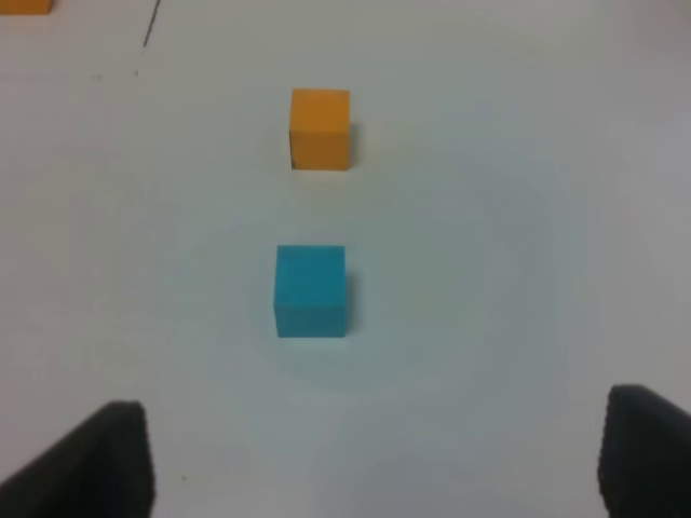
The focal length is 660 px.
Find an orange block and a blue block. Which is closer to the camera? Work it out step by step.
Orange block: at (320, 127), depth: about 45.3 cm
Blue block: at (309, 290), depth: about 37.4 cm
Depths: 37.4 < 45.3
Closer: blue block
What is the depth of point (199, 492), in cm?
34.9
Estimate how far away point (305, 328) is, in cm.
39.4
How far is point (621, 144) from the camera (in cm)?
51.4
